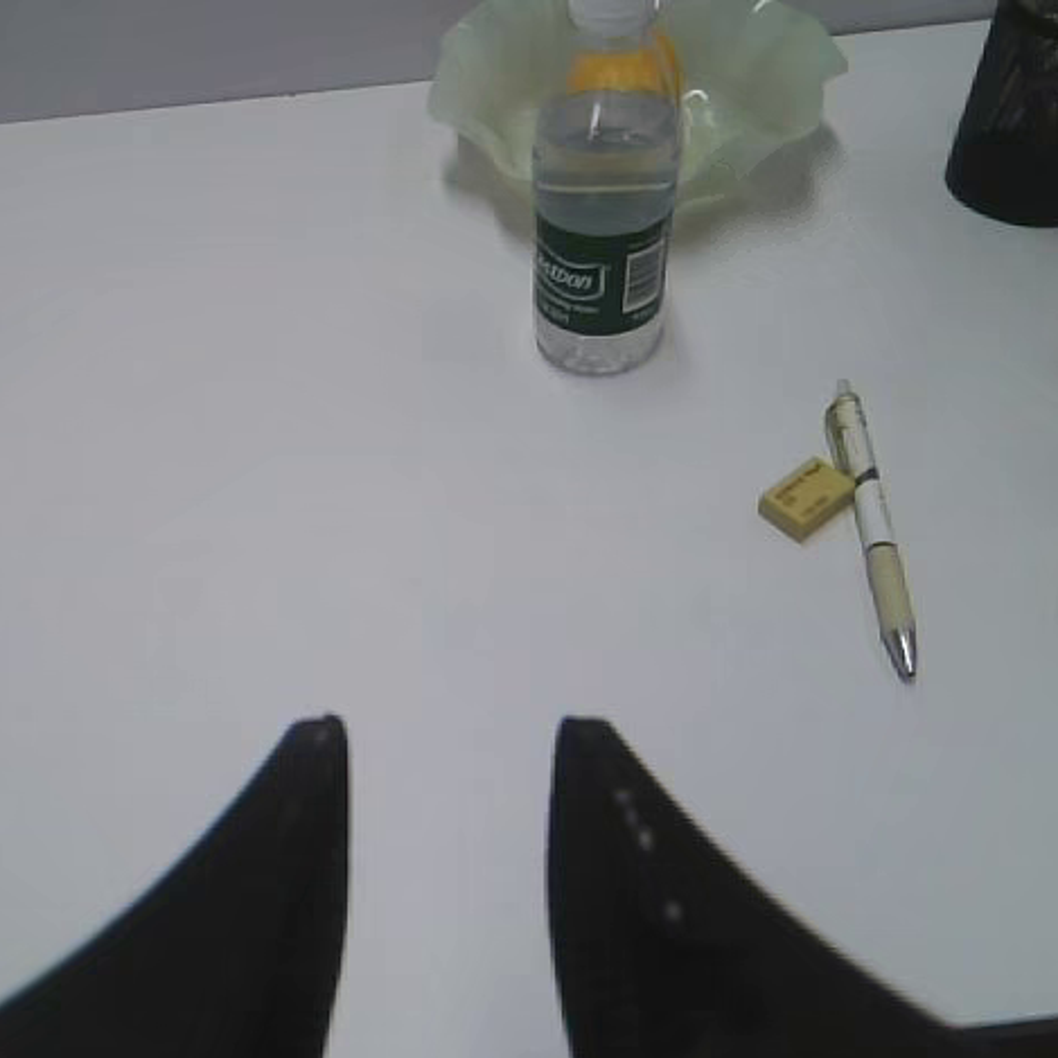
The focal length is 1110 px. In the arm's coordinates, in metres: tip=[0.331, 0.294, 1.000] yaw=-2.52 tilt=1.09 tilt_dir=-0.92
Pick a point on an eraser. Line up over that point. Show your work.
Eraser: at (815, 490)
Spot straight below the gripper: below the image
Error right in the image ~ 0.140 m
Error up in the image ~ 0.238 m
Image right, in the arm's axes = (cos(yaw), sin(yaw)) = (cos(-2.52), sin(-2.52)) = (-0.813, -0.582)
Image up, in the arm's axes = (-sin(yaw), cos(yaw)) = (0.582, -0.813)
Move = error right * image right + error up * image up = 0.140 * (-0.813, -0.582) + 0.238 * (0.582, -0.813) = (0.025, -0.275) m
New position = tip + move = (0.331, 0.294) + (0.025, -0.275) = (0.356, 0.019) m
Distance to move = sqrt(0.025**2 + (-0.275)**2) = 0.276 m
Lined up before moving (within 0.02 m)? 0.276 >= 0.02, so no
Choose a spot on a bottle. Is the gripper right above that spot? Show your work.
Bottle: at (610, 145)
Spot straight below the gripper: below the image
Error right in the image ~ 0.061 m
Error up in the image ~ 0.330 m
Image right, in the arm's axes = (cos(yaw), sin(yaw)) = (cos(-2.52), sin(-2.52)) = (-0.813, -0.582)
Image up, in the arm's axes = (-sin(yaw), cos(yaw)) = (0.582, -0.813)
Move = error right * image right + error up * image up = 0.061 * (-0.813, -0.582) + 0.330 * (0.582, -0.813) = (0.142, -0.304) m
New position = tip + move = (0.331, 0.294) + (0.142, -0.304) = (0.473, -0.010) m
Distance to move = sqrt(0.142**2 + (-0.304)**2) = 0.336 m
Lined up (within 0.02 m)? 0.336 >= 0.02, so no
